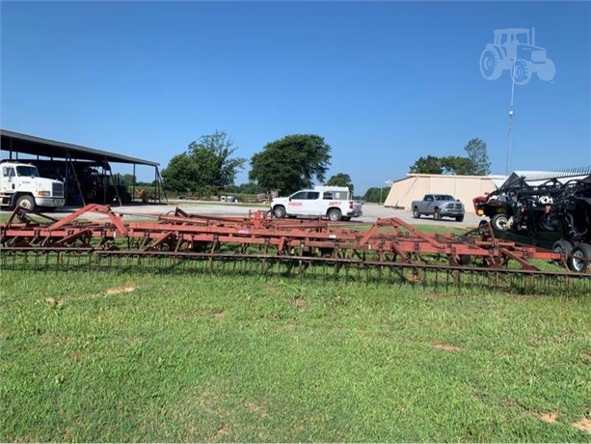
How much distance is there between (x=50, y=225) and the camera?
25.6ft

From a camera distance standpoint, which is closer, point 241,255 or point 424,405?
point 424,405

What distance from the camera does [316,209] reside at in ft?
78.6

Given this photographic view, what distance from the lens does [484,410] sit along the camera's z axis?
2.90 metres

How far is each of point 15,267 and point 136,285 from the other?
2.11m

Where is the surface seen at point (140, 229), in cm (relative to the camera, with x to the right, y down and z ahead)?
(-255, 12, 735)

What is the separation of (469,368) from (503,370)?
0.27 meters

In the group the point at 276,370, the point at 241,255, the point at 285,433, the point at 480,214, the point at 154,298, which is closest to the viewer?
the point at 285,433

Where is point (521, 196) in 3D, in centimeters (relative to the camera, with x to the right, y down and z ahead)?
(595, -67, 1176)

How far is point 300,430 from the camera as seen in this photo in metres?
2.62

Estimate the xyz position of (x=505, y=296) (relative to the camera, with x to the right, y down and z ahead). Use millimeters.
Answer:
(2721, 967, 5774)

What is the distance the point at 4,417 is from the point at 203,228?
185 inches

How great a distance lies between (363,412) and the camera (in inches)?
111

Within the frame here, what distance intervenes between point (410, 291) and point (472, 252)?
4.70 ft

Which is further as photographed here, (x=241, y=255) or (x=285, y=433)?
(x=241, y=255)

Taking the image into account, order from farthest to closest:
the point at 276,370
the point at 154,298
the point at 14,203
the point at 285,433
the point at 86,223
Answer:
the point at 14,203, the point at 86,223, the point at 154,298, the point at 276,370, the point at 285,433

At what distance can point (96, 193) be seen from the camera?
1221 inches

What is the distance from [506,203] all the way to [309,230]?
25.5 feet

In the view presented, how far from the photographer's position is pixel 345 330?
4343mm

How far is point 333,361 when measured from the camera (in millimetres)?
3554

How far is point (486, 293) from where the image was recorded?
5872 mm

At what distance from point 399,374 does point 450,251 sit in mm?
3640

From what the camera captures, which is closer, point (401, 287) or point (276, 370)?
point (276, 370)
